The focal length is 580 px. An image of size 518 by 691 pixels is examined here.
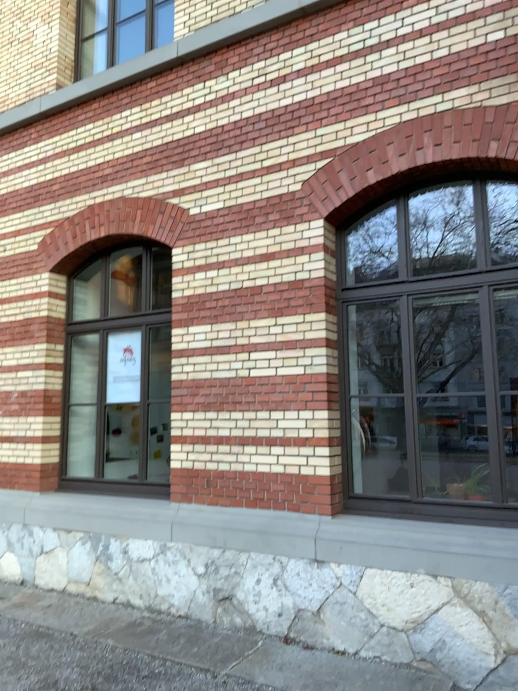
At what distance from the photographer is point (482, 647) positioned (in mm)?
3631

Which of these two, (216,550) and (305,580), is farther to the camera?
(216,550)

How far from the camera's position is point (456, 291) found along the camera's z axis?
14.1ft

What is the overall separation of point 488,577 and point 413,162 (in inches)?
117

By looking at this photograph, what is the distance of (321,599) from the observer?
420 centimetres

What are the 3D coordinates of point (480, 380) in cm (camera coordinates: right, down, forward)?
(162, 31, 419)

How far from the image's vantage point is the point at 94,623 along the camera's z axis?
4.40m

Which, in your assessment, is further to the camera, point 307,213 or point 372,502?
point 307,213

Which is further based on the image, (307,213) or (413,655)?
(307,213)

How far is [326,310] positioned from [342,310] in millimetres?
151

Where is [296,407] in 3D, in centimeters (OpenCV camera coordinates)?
(31, 55, 459)

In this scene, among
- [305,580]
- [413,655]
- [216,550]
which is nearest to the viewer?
[413,655]

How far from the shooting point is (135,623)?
4422 millimetres

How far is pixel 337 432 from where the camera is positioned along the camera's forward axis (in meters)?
4.46

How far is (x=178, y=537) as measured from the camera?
193 inches

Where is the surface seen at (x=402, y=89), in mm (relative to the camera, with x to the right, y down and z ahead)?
(1118, -1931, 4473)

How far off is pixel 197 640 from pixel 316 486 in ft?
4.59

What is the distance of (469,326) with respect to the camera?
14.0 feet

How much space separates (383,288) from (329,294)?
1.39 ft

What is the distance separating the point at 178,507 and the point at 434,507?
6.97 feet

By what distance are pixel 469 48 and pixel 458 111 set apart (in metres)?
0.47

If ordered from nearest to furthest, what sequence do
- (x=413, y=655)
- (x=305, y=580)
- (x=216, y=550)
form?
(x=413, y=655)
(x=305, y=580)
(x=216, y=550)

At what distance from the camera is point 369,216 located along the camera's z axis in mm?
4723
